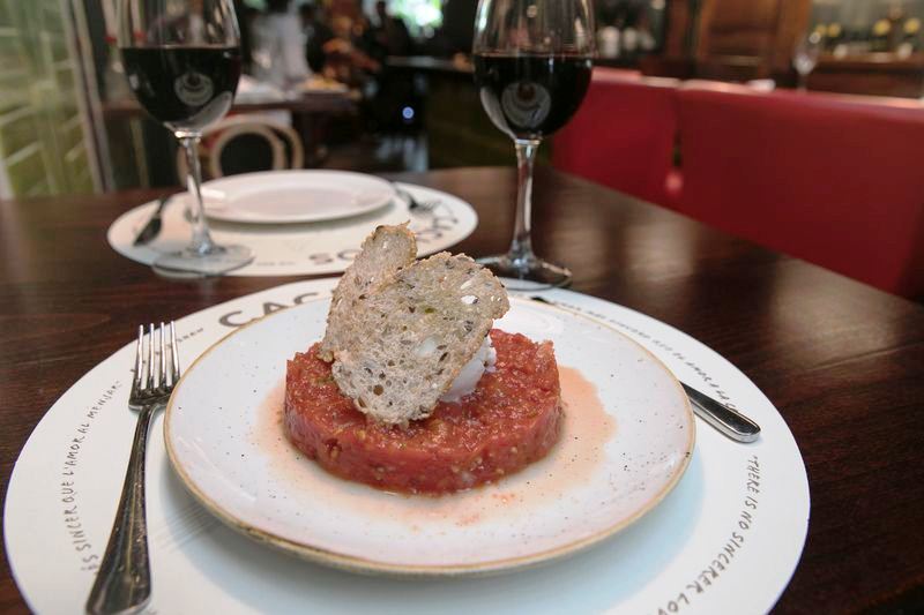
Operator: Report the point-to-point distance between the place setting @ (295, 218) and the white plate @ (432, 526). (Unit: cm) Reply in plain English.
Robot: Taking depth into account, the place setting @ (295, 218) and the white plate @ (432, 526) are 48.2 centimetres apart.
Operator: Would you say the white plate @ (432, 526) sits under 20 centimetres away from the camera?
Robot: no
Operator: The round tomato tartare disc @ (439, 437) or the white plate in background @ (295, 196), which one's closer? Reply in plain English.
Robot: When the white plate in background @ (295, 196) and the round tomato tartare disc @ (439, 437) are compared by distance to the camera, the closer is the round tomato tartare disc.
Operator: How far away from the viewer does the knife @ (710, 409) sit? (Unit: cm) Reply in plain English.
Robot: The knife @ (710, 409) sits 46.0 centimetres from the camera.
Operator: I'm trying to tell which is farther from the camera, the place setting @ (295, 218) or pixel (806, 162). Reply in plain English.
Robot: Between the place setting @ (295, 218) and pixel (806, 162), the greater distance from the camera belongs to pixel (806, 162).
